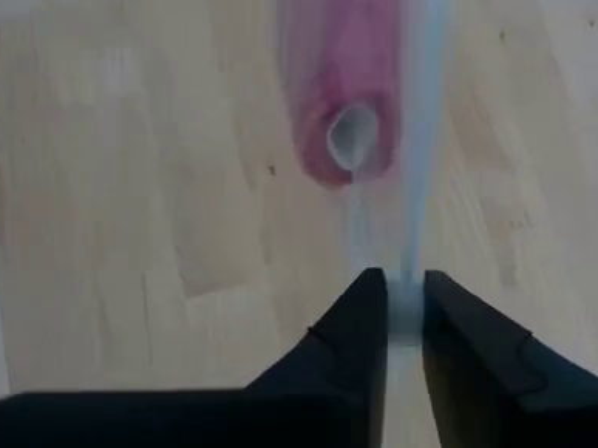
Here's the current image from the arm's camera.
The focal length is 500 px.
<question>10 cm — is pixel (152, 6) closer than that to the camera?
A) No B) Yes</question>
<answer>A)</answer>
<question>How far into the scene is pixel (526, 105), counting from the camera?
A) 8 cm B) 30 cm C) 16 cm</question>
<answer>B)</answer>
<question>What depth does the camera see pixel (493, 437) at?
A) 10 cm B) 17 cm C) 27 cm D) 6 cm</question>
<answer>D)</answer>
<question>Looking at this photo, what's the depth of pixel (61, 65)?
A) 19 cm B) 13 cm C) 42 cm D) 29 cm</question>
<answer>D)</answer>
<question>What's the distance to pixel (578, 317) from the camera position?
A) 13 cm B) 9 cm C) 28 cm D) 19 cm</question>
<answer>C)</answer>
